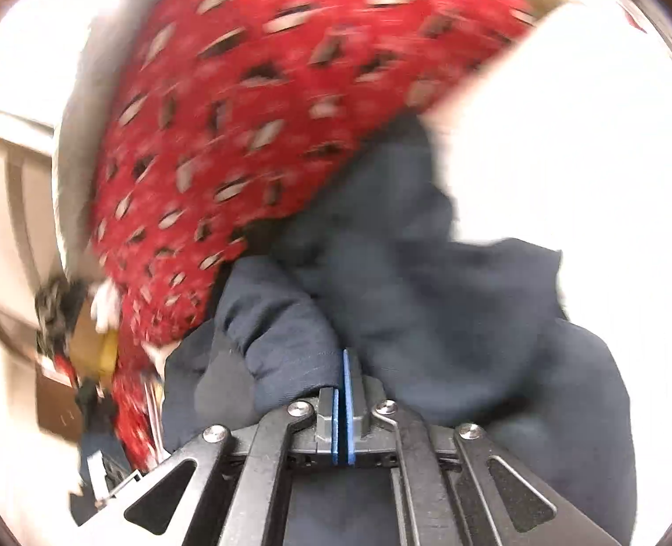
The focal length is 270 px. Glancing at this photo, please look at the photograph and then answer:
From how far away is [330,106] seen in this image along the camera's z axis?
8.96 inches

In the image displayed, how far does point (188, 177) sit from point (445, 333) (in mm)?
303

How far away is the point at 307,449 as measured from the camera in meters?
0.066

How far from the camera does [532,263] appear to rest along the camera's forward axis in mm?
101

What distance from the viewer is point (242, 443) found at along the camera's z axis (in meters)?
0.067

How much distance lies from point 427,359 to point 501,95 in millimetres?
202

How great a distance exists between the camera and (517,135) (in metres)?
0.129

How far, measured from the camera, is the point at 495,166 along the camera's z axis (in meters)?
0.136

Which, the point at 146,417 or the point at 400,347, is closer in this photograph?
the point at 400,347

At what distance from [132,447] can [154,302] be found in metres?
0.755

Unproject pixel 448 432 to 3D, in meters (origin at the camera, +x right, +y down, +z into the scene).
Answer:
(0.035, 0.049, 0.069)

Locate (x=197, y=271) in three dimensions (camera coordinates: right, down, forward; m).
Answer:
(-0.221, -0.005, 0.397)

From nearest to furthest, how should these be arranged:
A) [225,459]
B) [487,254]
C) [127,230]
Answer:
1. [225,459]
2. [487,254]
3. [127,230]

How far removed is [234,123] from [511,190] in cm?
24.8

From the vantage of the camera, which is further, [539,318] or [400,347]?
[400,347]

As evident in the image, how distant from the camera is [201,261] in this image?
381 mm

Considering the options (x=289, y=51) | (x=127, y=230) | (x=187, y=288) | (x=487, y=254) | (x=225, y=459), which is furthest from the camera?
(x=187, y=288)

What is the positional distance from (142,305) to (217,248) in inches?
10.65

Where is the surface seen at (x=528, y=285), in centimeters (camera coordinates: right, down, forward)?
(8.5, 0.5, 9.9)

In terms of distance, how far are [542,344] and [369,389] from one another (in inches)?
2.92

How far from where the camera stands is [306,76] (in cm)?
20.2

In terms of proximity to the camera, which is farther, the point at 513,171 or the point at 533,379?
the point at 513,171

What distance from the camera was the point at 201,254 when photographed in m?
0.370
